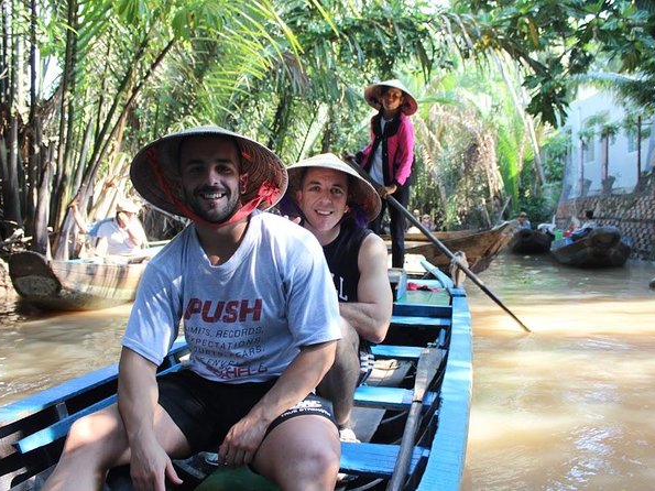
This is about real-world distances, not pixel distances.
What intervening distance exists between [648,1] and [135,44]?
16.5ft

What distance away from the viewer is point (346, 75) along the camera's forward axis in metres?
10.9

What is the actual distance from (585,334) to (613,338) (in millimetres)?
292

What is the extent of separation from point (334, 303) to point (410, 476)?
20.9 inches

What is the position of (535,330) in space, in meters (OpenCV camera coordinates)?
(2.05, 0.84, 6.31)

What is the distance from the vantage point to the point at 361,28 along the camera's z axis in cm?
842

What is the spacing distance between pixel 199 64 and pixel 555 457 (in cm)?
682

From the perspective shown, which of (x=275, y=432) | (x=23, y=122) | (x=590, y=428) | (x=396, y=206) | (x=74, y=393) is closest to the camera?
(x=275, y=432)

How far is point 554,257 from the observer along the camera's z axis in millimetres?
14496

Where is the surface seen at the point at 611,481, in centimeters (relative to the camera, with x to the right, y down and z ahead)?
(130, 108, 294)

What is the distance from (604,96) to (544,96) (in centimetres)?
1605

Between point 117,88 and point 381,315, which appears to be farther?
point 117,88

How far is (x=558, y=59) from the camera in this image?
19.2ft

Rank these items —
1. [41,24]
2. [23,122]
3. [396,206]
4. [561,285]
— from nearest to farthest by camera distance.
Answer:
[396,206]
[41,24]
[23,122]
[561,285]

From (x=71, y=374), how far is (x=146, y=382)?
134 inches

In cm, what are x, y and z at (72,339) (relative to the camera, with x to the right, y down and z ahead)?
(-229, 85, 583)

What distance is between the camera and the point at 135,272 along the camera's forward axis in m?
7.04

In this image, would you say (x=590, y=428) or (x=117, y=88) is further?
(x=117, y=88)

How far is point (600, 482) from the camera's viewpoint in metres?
2.92

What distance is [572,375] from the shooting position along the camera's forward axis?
4643 mm

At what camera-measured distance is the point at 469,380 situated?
2.28 metres

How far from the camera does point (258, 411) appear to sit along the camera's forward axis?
5.00 feet

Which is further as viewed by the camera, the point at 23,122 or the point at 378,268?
the point at 23,122
